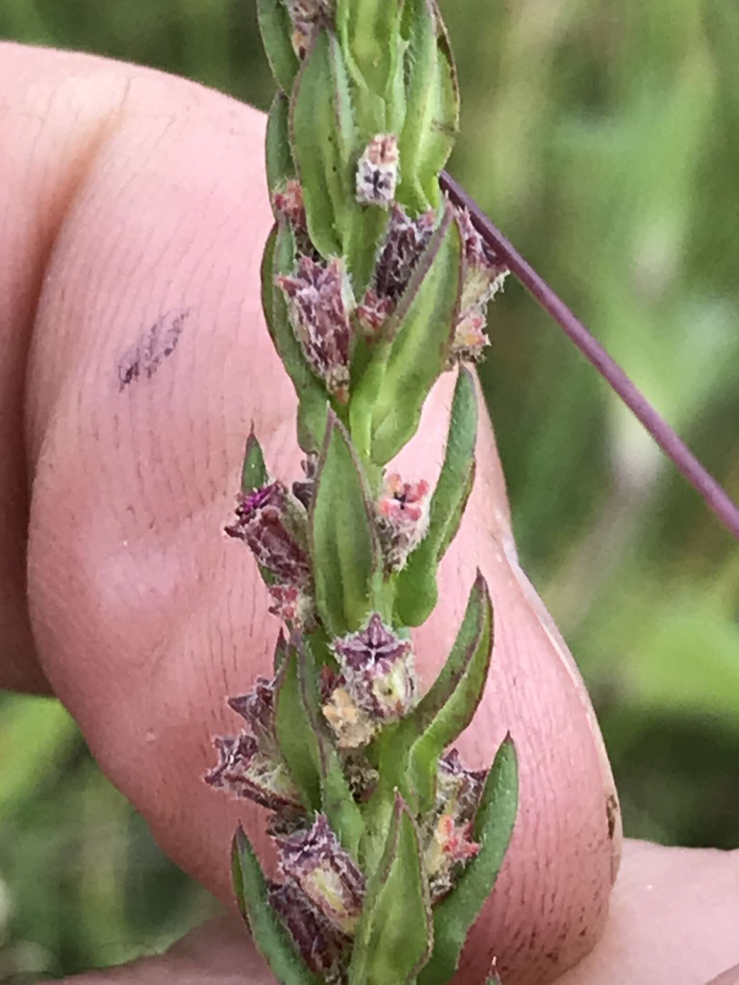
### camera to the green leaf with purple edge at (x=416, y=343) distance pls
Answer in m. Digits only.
0.067

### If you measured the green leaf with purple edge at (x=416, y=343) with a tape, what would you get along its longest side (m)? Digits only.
0.010

